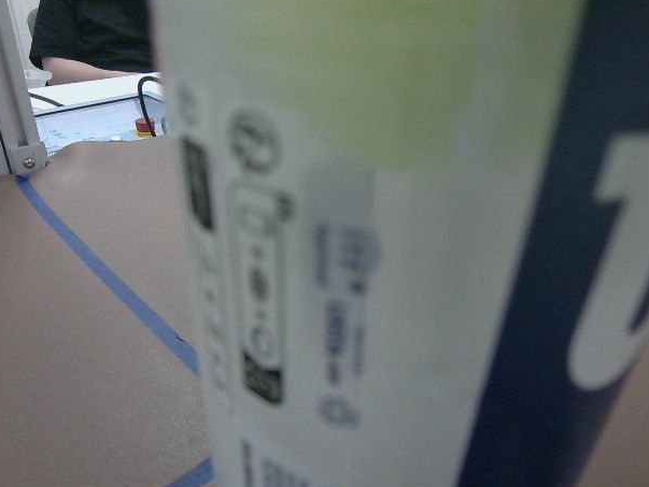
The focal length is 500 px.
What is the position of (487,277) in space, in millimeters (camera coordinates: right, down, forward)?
(20, 4, 61)

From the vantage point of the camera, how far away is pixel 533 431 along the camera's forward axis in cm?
7.9

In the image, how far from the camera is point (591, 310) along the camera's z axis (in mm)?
70

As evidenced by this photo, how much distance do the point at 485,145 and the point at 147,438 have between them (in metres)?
0.233

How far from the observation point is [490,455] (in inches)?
2.98

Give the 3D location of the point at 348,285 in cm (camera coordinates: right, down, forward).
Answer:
(0.3, 0.5, 6.3)

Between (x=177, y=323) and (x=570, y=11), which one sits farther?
(x=177, y=323)

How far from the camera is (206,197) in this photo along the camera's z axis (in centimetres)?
7.0

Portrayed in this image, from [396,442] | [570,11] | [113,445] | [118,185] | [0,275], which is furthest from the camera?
[118,185]

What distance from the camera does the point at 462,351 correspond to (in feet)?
0.213

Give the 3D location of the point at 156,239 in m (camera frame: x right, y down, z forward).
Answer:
(-0.130, -0.003, 0.388)

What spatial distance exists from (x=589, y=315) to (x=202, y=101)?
0.061 m

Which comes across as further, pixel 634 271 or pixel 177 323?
pixel 177 323

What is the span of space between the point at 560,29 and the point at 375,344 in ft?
0.138

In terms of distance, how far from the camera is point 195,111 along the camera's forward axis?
67mm

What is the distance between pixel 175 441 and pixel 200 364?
47mm

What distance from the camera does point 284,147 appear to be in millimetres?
62

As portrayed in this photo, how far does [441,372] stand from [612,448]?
23.4 cm

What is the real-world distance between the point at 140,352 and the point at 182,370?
30 mm

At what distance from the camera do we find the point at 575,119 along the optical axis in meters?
0.055

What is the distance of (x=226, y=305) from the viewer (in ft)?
0.242

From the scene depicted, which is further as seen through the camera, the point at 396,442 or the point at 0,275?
the point at 0,275

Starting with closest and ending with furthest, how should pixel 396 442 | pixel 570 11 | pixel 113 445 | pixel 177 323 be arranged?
1. pixel 570 11
2. pixel 396 442
3. pixel 113 445
4. pixel 177 323
